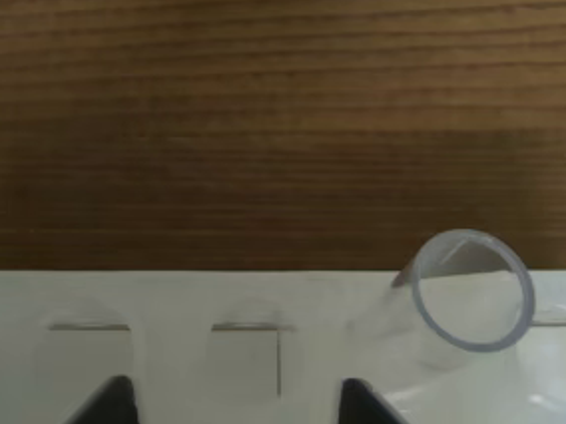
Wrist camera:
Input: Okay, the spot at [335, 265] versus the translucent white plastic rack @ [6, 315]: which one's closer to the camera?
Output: The translucent white plastic rack @ [6, 315] is in front.
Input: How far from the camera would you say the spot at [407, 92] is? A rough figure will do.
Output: 24 cm.
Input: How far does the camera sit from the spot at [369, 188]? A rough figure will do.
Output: About 23 cm.
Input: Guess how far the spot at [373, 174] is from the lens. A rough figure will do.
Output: Around 23 cm.
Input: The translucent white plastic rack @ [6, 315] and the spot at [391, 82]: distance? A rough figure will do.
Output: About 17 cm.
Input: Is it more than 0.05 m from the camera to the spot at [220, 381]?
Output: yes
